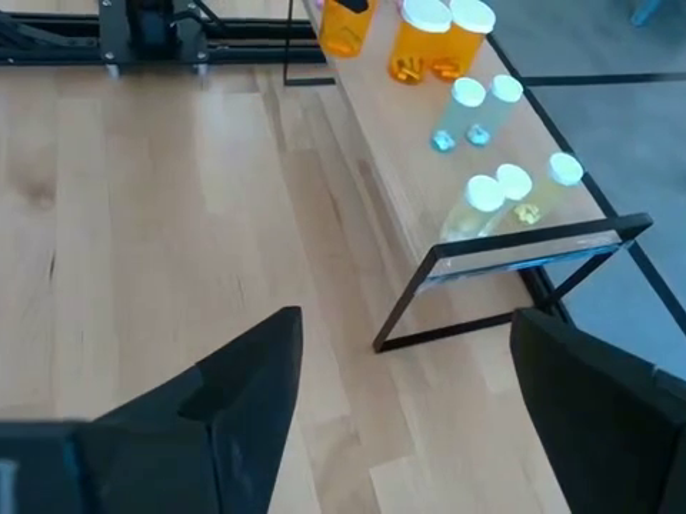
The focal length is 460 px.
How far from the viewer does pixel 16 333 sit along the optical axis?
15.91 inches

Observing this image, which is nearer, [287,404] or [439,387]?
[287,404]

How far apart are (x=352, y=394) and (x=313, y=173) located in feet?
0.888

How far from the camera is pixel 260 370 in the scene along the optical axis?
0.252ft

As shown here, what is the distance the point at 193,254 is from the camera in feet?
1.562

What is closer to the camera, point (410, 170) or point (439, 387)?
point (410, 170)

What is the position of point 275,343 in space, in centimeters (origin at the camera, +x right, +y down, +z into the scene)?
(-1.3, 1.6, 8.6)

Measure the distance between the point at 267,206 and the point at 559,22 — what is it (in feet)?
9.561

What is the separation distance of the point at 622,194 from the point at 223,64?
1.946 meters

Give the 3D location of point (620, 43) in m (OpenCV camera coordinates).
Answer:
(1.686, -1.296, 2.703)

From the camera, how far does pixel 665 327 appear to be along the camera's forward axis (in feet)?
5.374

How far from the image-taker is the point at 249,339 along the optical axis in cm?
8.7

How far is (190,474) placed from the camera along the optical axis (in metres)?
0.055

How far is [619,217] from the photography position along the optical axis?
0.372 meters

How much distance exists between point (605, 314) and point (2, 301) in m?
1.738

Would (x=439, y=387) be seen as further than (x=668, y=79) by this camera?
No

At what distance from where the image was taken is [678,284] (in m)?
1.765

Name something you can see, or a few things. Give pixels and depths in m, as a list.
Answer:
- bench [90, 227]: 0.470 m
